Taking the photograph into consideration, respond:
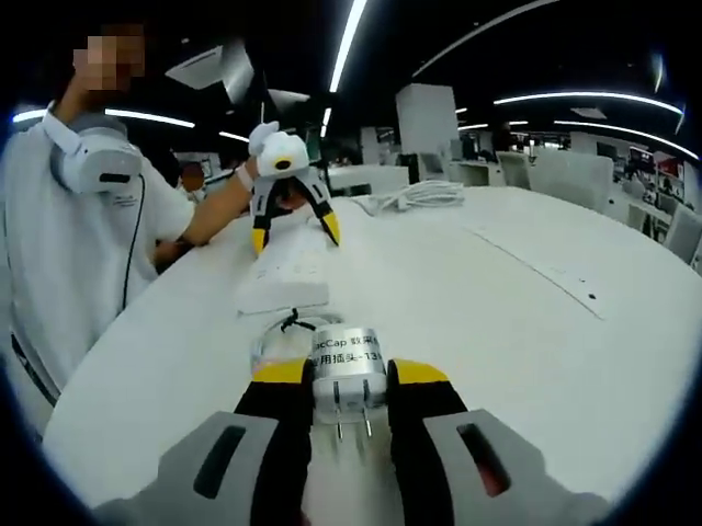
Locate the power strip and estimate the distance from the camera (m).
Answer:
[285,287], 0.205 m

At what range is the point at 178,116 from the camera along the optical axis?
2.813 meters

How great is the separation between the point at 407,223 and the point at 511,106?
5.425 meters

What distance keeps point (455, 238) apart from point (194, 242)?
55.9cm

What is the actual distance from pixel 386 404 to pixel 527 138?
5.366m

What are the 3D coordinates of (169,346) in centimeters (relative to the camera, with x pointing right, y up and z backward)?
(-18.0, -8.5, -16.7)

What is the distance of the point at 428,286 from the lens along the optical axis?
0.221 metres

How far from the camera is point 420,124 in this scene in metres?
3.815

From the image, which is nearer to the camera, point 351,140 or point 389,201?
point 389,201

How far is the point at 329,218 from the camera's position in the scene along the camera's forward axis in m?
0.345

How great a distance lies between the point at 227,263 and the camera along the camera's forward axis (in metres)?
0.353

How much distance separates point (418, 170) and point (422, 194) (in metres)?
3.008

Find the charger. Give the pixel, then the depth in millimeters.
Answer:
(344,365), 99 millimeters

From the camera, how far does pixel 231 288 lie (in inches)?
10.58

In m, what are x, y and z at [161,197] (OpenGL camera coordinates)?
(-0.416, 0.140, -0.372)

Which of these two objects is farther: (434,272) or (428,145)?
(428,145)

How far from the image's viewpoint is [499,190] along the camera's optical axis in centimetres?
71.8

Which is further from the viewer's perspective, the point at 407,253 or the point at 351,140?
the point at 351,140

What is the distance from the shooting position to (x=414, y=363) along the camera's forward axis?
0.097 metres
